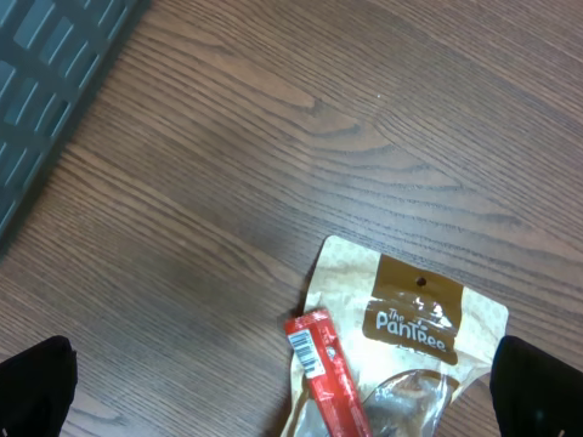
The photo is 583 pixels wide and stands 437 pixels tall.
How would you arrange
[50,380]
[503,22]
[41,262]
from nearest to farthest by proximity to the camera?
1. [50,380]
2. [41,262]
3. [503,22]

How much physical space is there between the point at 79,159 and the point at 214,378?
7.67 inches

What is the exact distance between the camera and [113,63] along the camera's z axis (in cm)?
29.3

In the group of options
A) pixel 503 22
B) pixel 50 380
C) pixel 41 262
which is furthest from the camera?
pixel 503 22

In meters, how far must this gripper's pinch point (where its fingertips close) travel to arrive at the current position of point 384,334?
0.204

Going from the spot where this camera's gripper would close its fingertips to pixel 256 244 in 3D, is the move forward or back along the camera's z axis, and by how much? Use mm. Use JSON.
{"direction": "forward", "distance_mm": 206}

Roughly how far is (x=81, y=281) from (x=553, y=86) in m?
0.398

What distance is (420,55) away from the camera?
312 mm

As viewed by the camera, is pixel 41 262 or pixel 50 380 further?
pixel 41 262

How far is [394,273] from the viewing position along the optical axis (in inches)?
11.88

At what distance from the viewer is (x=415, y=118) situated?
311mm

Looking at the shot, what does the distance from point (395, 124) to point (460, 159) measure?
0.193 feet

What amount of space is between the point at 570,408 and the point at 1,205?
0.279m

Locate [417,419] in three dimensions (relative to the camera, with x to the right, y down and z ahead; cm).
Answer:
(8.9, 14.3, 28.2)

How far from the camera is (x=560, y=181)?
319 mm

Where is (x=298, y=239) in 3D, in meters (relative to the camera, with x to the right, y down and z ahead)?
(0.005, 0.016, 0.303)

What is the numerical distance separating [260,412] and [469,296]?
18.4cm

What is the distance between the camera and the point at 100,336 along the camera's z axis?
0.958 feet

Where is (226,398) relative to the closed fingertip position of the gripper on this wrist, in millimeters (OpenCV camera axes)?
(-45, 104, 203)

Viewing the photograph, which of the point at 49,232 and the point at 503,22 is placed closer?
the point at 49,232

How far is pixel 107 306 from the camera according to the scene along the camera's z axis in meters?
0.292

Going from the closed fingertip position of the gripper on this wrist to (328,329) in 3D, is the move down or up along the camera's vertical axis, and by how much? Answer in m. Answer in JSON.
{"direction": "down", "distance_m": 0.045}

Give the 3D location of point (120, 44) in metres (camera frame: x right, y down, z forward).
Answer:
(-0.126, -0.129, 0.285)

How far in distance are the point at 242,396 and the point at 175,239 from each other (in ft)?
0.427

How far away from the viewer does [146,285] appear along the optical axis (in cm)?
29.4

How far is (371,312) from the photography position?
0.943 feet
